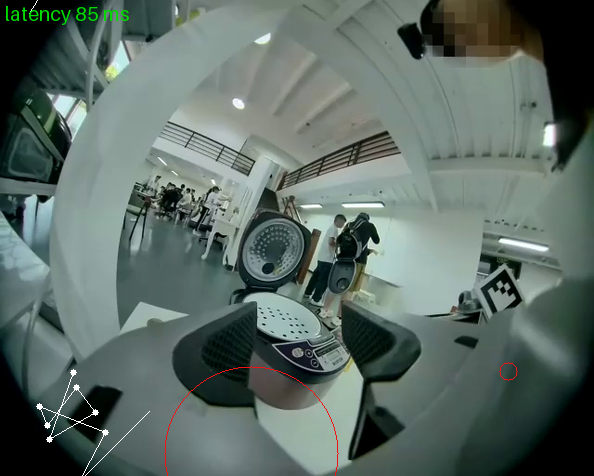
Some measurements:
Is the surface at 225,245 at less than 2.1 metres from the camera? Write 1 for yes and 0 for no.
0

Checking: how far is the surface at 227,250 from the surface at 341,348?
approx. 2.50 metres

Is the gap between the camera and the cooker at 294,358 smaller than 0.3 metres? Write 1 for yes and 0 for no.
1

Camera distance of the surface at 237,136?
approx. 4.64 metres

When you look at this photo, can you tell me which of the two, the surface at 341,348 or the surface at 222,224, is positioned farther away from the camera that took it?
the surface at 222,224

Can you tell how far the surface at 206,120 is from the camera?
approx. 3.83 metres

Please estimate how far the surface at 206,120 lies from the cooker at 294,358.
approx. 6.88 metres

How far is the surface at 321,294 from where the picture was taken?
approx. 2.23 metres

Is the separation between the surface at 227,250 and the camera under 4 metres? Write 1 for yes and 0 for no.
1

